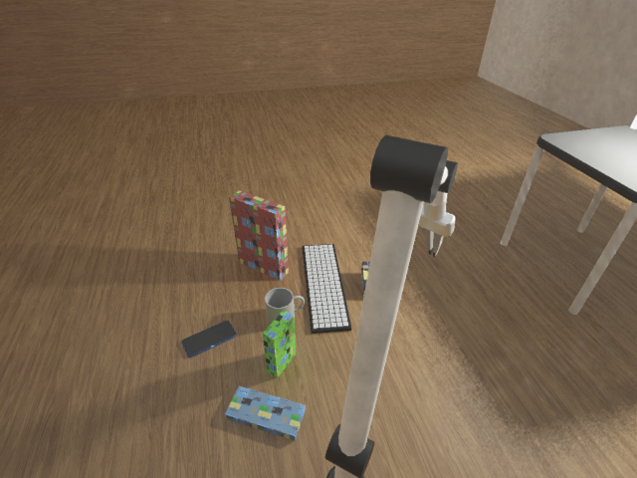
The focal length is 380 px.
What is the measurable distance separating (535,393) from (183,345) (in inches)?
40.16

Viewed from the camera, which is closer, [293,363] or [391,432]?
[391,432]

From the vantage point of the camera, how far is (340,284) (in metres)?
1.37

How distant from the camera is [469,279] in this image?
55.79 inches

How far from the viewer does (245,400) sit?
3.321 ft

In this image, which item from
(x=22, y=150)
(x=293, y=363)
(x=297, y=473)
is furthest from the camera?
(x=22, y=150)

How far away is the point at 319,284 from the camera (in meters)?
1.37

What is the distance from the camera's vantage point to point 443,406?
1026 mm

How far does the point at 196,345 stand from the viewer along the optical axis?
45.99 inches

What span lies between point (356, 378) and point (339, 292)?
0.71 metres

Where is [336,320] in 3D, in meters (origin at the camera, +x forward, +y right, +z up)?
(1.238, 0.059, -0.261)

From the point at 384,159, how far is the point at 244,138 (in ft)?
6.92

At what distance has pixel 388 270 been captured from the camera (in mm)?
516

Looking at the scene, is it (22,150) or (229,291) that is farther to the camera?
(22,150)

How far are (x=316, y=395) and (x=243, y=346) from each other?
27.6 cm

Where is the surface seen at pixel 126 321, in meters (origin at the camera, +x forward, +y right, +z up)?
(1.251, -0.624, -0.267)

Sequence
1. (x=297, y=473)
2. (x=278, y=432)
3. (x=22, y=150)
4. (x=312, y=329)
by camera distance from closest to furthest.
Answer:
(x=297, y=473), (x=278, y=432), (x=312, y=329), (x=22, y=150)

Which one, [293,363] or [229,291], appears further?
[229,291]

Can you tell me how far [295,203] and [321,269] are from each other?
1.620 ft

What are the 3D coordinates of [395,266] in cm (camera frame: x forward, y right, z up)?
(51.1, 10.3, -3.6)

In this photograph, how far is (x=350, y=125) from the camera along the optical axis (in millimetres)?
2601

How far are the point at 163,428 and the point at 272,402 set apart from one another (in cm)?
27.8

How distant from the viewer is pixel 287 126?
2.58 m
